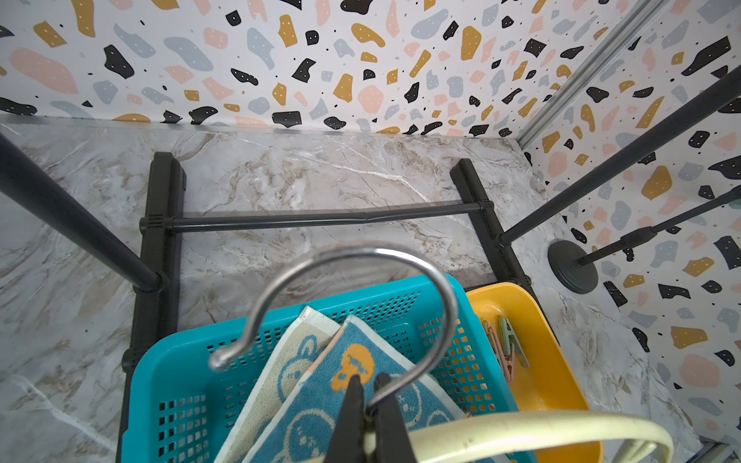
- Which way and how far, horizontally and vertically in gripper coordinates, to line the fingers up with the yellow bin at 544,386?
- right by 27.8 cm, down by 28.5 cm
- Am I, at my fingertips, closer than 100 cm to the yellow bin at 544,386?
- yes
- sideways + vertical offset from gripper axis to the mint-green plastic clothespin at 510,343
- right by 24.2 cm, down by 25.2 cm
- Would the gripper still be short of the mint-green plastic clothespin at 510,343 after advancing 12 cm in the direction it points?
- yes
